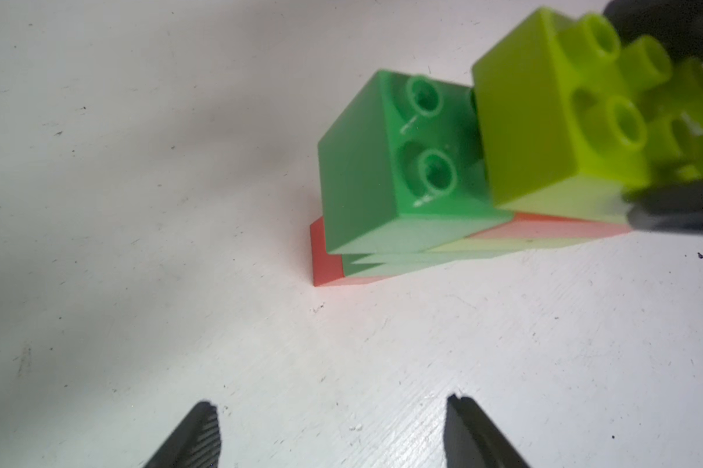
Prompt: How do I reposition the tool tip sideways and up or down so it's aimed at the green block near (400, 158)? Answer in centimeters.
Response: 1 centimeter to the right, 6 centimeters up

